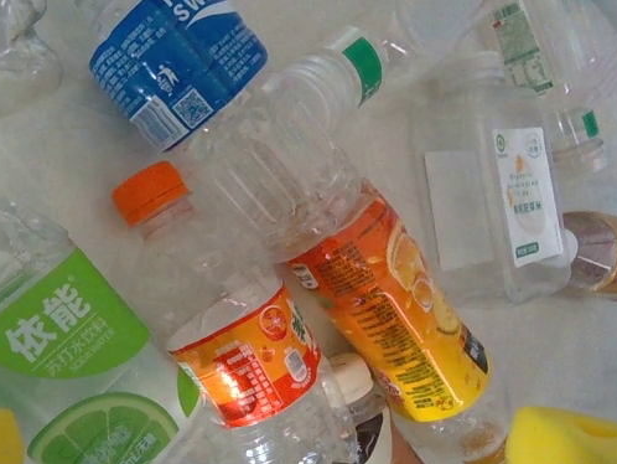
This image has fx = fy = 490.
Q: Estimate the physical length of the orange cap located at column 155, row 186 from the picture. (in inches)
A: 1.2 inches
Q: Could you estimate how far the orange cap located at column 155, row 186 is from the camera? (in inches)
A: 7.9 inches
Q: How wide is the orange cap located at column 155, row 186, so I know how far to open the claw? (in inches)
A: 0.7 inches
